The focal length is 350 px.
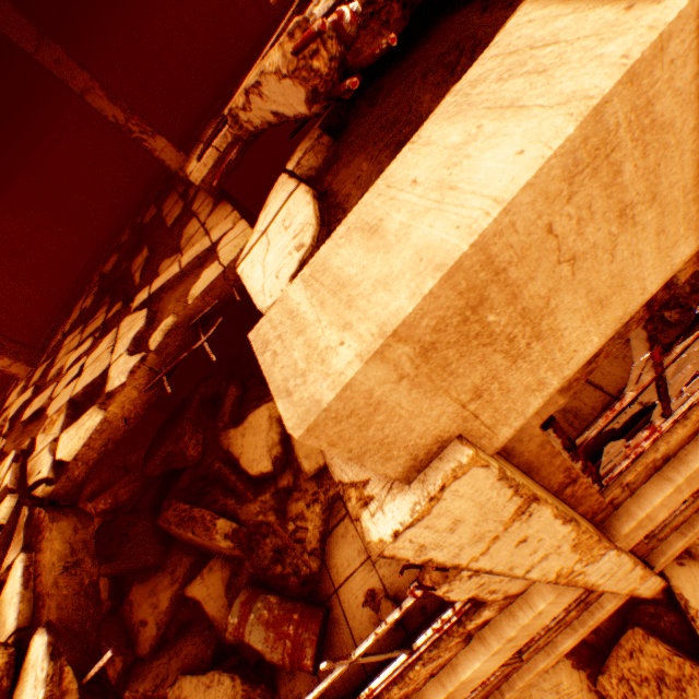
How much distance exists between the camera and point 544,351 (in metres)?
0.91

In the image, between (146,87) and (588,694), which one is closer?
(588,694)

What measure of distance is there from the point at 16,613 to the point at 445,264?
11.3 ft

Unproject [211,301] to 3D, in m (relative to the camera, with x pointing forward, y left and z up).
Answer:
(4.11, 1.62, 0.56)

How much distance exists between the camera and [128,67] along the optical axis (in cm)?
1084

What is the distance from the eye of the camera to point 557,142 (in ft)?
2.01

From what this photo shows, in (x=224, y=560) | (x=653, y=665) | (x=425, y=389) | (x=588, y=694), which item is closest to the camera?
(x=425, y=389)

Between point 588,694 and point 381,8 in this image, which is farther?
point 588,694

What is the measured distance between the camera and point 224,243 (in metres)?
4.41

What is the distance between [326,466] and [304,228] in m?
3.69

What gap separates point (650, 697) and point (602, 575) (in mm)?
4344

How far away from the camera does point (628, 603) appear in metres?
5.96

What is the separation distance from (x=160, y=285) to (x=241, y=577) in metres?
3.90

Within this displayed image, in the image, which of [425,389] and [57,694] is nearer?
[425,389]

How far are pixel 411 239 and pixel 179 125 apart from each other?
14.8 m

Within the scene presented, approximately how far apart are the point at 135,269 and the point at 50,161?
847 cm

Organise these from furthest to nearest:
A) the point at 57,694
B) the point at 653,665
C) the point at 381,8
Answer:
the point at 653,665
the point at 57,694
the point at 381,8

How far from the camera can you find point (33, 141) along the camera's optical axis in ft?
32.3

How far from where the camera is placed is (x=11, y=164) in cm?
943

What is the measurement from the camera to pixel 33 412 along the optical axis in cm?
446

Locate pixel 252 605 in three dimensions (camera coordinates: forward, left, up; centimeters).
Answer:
(352, 97, -258)

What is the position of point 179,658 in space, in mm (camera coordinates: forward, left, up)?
(4156, 2020, -3669)

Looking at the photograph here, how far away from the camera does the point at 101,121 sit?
11180mm
